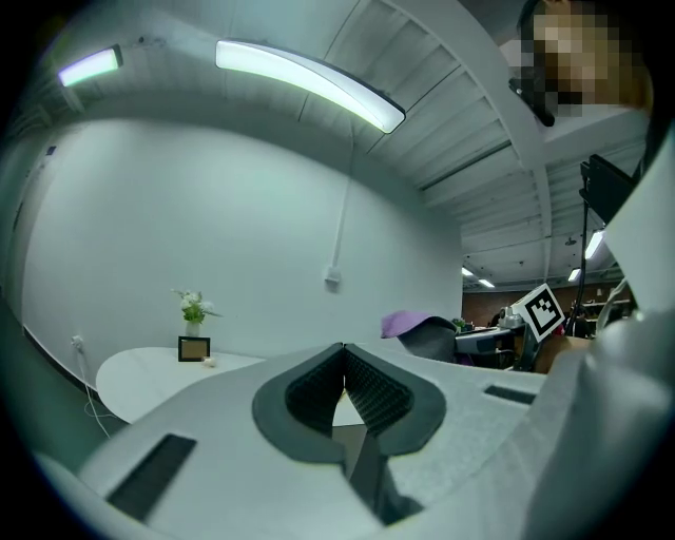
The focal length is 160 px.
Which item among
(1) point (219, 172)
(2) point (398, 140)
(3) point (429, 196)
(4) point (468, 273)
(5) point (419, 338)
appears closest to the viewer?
(5) point (419, 338)

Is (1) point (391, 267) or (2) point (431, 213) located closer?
(1) point (391, 267)

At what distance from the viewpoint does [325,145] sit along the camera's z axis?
1133mm

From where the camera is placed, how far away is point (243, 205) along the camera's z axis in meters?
0.837

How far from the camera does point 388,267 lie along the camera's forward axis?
1.279m

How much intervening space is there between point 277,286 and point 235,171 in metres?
0.794

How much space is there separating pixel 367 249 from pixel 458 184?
121.7 centimetres

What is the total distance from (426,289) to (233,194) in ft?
5.888

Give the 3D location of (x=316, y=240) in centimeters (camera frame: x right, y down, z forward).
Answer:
(-14.9, -17.9, 102.7)

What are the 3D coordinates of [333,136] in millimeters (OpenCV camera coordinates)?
(-53, -1179, 1182)

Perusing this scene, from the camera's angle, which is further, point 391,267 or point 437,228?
point 437,228

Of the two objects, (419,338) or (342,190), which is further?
(342,190)

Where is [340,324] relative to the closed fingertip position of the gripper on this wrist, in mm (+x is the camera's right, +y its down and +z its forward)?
(-5, 328, 932)

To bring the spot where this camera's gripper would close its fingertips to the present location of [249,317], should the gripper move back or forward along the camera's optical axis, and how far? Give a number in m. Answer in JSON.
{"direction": "forward", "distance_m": 0.694}

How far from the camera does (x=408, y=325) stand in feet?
0.761

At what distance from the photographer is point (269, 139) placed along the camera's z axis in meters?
0.928

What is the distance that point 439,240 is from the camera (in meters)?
1.679

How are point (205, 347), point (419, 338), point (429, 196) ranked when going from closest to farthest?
point (419, 338), point (205, 347), point (429, 196)

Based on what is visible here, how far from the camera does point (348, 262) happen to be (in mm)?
1117

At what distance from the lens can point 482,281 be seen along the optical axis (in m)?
3.628

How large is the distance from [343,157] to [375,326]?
1.418m

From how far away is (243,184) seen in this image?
0.841 meters

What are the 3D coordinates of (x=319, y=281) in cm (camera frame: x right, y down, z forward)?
(-13.2, 8.3, 100.9)

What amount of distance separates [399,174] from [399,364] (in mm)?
1868

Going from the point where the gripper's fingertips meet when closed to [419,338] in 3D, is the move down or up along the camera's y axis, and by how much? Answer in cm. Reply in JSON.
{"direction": "down", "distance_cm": 5.7}

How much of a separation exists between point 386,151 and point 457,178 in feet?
2.571

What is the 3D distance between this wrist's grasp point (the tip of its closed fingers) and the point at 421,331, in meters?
0.178
